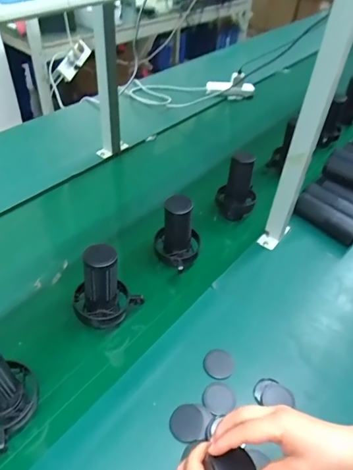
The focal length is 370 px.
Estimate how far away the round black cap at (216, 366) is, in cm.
63.4
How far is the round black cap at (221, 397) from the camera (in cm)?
58.6
